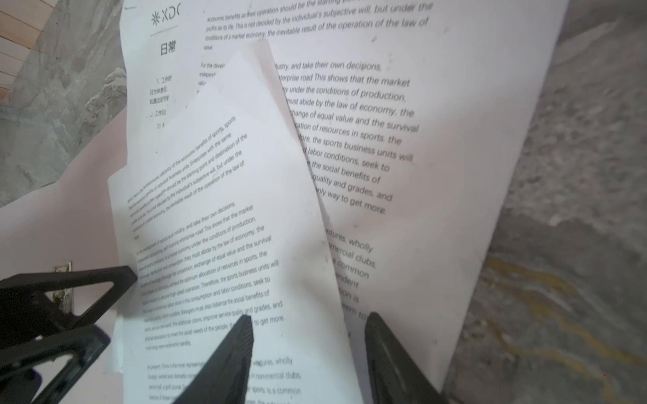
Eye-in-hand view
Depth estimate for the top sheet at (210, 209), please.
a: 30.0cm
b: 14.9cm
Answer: b
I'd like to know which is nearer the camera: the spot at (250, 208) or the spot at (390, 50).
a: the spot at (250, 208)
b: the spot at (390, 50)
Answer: b
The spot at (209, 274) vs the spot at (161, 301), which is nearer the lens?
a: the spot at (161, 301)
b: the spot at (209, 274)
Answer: b
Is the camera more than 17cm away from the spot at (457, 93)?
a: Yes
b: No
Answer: b
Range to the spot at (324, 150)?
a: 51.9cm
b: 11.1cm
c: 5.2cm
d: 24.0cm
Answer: b
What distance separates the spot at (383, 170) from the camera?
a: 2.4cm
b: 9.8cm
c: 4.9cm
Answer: b
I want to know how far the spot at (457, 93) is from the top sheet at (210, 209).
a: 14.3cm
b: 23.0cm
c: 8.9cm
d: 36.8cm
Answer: a
